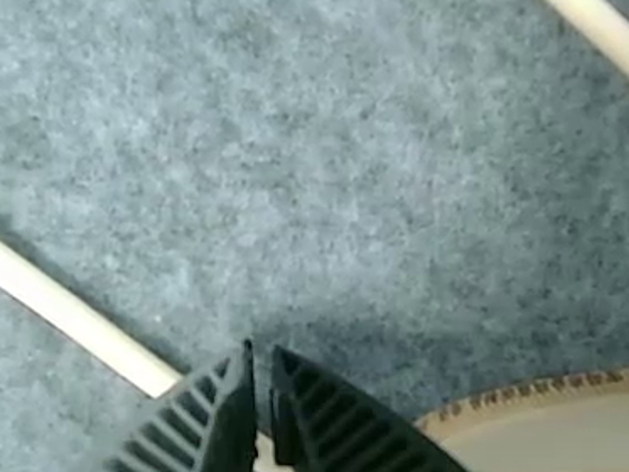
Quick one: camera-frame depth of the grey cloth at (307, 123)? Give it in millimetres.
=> Maybe 122 millimetres.
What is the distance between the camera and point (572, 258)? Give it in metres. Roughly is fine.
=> Roughly 0.13 metres from the viewpoint.
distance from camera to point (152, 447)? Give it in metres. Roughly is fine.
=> About 0.10 metres.
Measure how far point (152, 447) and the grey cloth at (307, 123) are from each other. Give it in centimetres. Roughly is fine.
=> Just about 5 centimetres.
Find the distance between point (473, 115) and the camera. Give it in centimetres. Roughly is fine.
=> About 12 centimetres.
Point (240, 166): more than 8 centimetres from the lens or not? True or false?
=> true
